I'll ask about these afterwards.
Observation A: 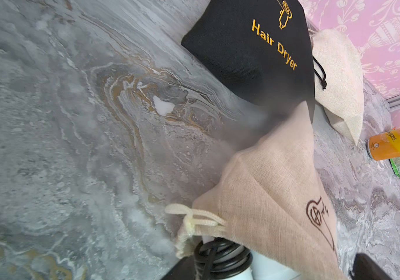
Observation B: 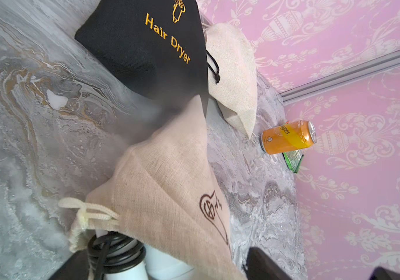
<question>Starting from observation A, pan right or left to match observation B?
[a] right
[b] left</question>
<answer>a</answer>
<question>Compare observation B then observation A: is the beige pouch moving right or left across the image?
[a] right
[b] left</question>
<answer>a</answer>
